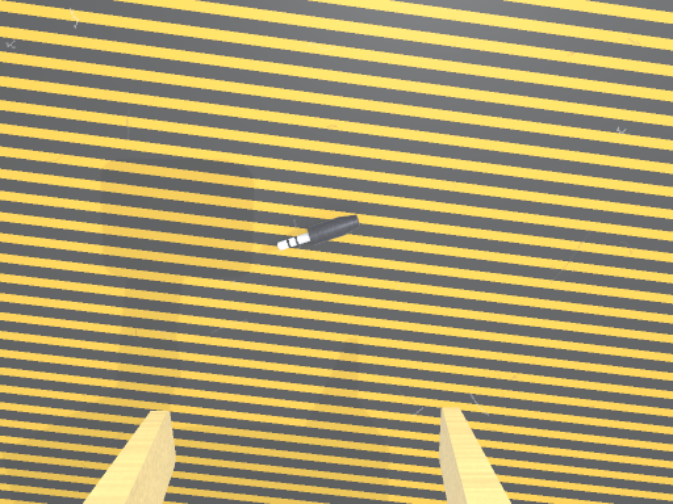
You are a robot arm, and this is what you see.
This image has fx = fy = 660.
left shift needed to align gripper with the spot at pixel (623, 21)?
No
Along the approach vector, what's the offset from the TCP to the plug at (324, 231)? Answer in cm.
12.1 cm
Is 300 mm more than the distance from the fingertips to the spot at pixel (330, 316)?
Yes
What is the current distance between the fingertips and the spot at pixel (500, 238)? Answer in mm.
148 mm
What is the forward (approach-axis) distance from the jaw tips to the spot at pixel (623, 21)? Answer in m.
0.131 m
